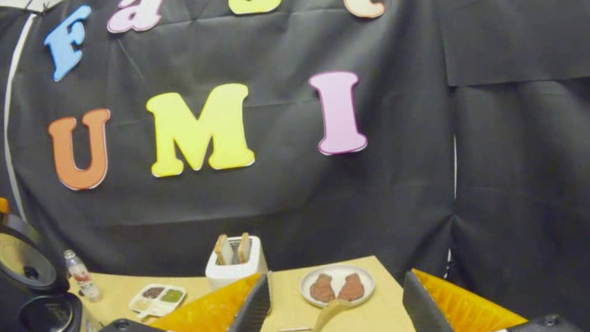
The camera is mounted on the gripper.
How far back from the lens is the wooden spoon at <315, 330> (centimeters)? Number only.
37.2
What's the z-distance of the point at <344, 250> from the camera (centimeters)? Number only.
92.5
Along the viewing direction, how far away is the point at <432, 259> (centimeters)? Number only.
96.2
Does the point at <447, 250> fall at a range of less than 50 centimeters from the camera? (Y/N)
N
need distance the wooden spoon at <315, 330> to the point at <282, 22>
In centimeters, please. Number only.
104.8
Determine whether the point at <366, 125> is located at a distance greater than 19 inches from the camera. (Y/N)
Y
